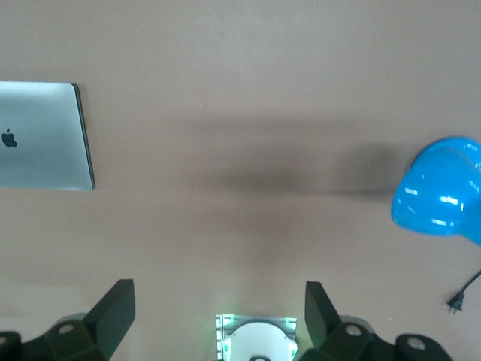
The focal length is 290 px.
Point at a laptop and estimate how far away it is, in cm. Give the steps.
Position in the image: (43, 146)
Edge pixels: (47, 83), (47, 188)
Apparent size = 188 - 83 = 105 px
Actual size: about 21.4 cm
Distance from the camera = focal length * actual size / apparent size = 290 * 21.4 / 105 = 59.1 cm
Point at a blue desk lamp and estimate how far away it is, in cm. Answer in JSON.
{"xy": [437, 201], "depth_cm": 32.3}
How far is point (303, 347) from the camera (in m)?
0.737
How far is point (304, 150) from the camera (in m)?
0.553
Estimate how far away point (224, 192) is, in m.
0.594
